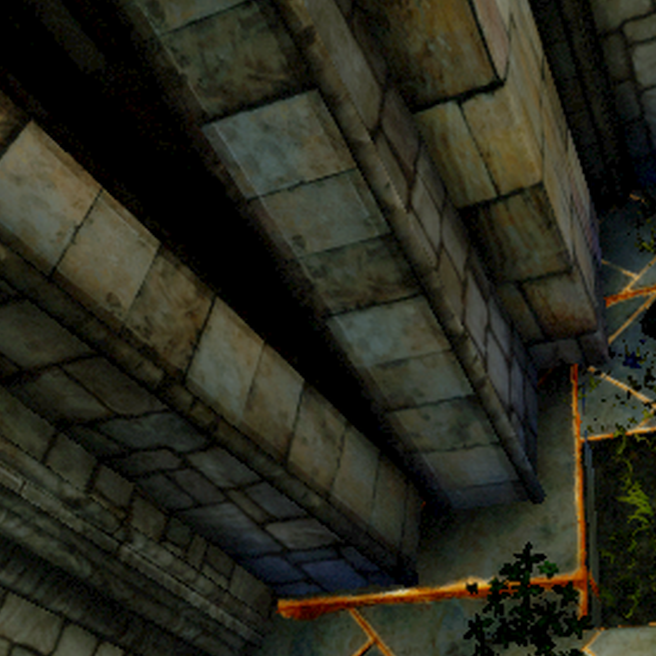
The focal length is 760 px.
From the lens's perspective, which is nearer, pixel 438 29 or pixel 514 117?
pixel 438 29

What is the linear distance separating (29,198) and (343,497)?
212 centimetres

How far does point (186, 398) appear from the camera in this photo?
3.38 meters

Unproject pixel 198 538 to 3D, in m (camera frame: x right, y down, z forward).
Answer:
(-0.68, 1.17, 4.40)

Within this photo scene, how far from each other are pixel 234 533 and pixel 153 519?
1.47 ft

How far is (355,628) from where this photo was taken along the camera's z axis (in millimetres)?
4478

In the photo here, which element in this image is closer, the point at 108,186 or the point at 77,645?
the point at 108,186

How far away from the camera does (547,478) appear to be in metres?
4.45

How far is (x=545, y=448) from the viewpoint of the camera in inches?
181

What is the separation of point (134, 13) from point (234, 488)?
2191 mm

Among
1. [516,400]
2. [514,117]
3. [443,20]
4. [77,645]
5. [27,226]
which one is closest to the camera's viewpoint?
[27,226]

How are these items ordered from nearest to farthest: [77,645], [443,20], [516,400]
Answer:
[443,20]
[77,645]
[516,400]

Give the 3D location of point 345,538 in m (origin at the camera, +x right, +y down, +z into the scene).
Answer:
(0.12, 1.13, 4.09)

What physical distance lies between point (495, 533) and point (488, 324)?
1.26 m

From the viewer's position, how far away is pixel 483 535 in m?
4.43

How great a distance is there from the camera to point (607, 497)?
4.40m

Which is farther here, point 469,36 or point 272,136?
point 469,36

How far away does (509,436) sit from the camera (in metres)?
4.03

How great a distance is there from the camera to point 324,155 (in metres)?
3.17

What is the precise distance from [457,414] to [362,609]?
54.8 inches

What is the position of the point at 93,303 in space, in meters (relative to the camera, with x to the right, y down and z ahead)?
(-0.88, -0.09, 3.18)

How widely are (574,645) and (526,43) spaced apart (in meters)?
3.34

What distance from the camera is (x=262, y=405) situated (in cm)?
383
